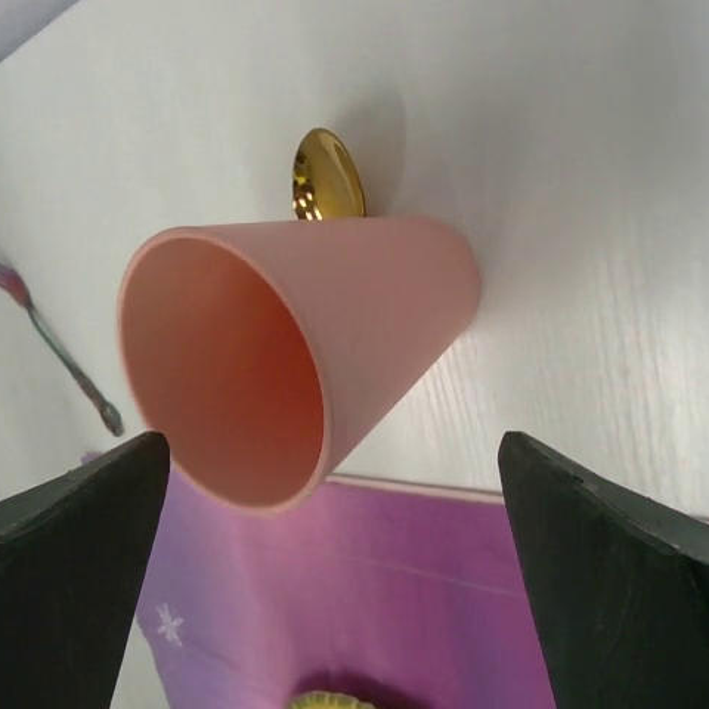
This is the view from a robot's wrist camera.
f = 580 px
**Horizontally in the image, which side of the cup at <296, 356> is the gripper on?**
Right

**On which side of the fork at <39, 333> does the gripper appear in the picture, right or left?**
Right

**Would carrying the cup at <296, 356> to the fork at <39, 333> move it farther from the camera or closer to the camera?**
Farther

